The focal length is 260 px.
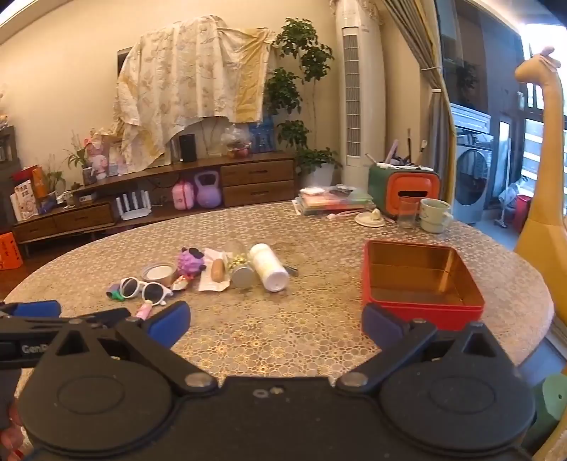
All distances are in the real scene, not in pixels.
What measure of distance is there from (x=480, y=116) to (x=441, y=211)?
72.97 inches

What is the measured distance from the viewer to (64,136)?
1.542 m

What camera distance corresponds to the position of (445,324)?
29.8 centimetres

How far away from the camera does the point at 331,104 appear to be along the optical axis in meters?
1.799

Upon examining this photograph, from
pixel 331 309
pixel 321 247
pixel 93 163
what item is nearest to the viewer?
pixel 331 309

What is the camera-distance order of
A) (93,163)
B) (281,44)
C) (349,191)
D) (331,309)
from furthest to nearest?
(93,163) → (281,44) → (349,191) → (331,309)

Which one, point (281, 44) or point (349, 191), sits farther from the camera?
point (281, 44)

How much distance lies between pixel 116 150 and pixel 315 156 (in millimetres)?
1559

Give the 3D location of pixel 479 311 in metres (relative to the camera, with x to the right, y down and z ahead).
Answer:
(0.277, 0.095, 0.276)

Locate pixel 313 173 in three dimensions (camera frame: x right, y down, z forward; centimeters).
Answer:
(25.4, -49.1, 183.2)

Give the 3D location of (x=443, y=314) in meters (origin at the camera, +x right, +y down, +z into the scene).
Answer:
(0.220, 0.096, 0.293)

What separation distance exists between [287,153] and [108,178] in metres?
1.420

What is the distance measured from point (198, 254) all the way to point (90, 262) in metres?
0.343

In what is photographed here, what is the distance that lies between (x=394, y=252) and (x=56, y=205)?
7.929ft

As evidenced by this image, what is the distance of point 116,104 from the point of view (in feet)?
4.826

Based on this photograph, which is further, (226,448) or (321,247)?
(321,247)

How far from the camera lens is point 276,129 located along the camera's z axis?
1.943 metres

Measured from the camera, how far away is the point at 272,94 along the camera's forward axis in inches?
65.04

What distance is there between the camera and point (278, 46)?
154.2cm

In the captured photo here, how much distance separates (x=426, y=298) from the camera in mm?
403

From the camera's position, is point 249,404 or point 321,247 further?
point 321,247

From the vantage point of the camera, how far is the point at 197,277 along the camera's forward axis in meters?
0.500

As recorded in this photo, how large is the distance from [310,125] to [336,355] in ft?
6.090
